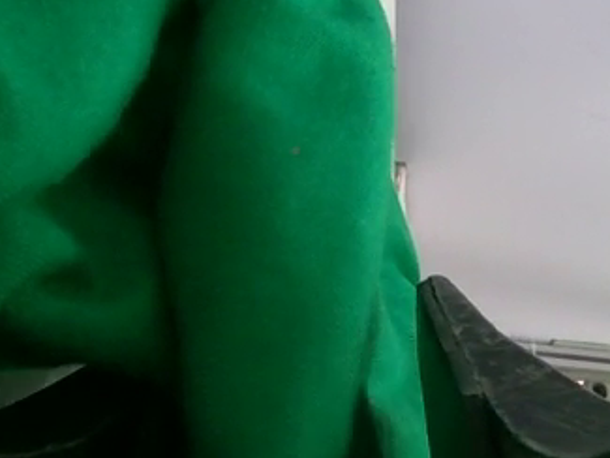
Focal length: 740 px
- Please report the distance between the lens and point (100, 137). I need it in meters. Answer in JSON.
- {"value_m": 0.103}
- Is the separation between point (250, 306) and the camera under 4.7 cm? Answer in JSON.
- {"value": false}
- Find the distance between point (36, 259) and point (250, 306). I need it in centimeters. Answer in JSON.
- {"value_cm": 2.8}
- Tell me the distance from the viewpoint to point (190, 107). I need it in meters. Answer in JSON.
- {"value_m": 0.108}
